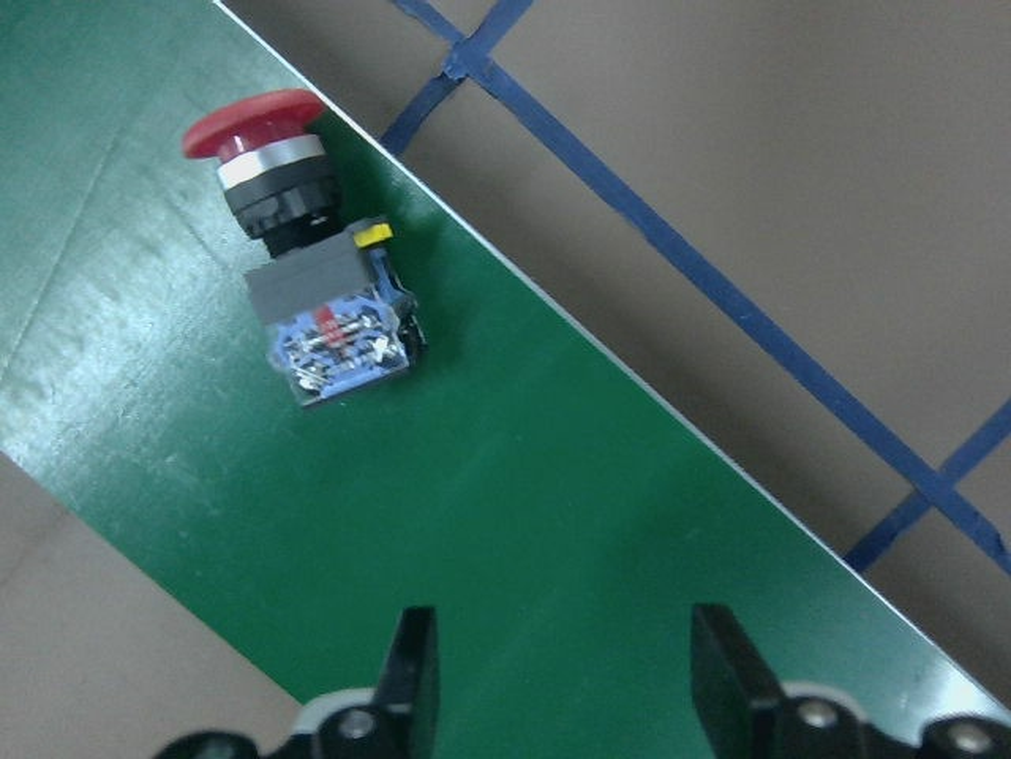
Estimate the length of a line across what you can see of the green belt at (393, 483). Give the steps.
Actual size ≈ 14.6 cm
Edge pixels: (243, 652), (553, 306)
Apparent size = √((553 − 243)² + (652 − 306)²) = 465 px
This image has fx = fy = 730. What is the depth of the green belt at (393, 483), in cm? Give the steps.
Depth = focal length × actual size / apparent size = 730 × 14.6 / 465 = 22.9 cm
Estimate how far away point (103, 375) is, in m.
0.23
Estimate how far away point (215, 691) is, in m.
0.32
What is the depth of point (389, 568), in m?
0.23
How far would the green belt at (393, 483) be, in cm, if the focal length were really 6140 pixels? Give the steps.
Depth = focal length × actual size / apparent size = 6140 × 14.6 / 465 = 192.8 cm
